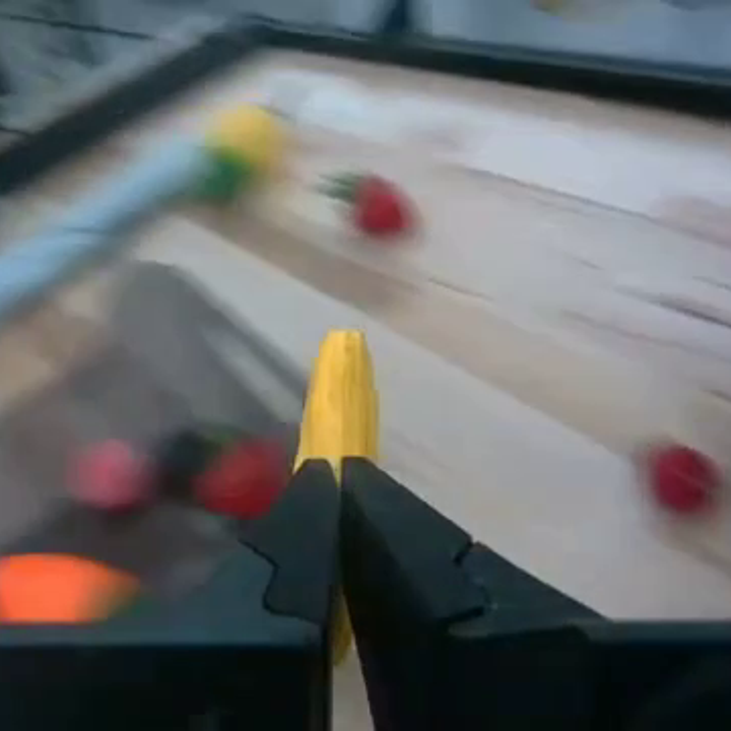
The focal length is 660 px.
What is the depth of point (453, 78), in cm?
47.9
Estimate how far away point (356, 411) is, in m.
0.118
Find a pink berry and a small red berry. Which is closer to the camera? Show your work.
Pink berry: pixel (110, 468), depth ≈ 26.7 cm
Small red berry: pixel (683, 476), depth ≈ 21.0 cm
Compare the depths: 21.0 < 26.7
Closer: small red berry
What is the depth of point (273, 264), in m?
0.375
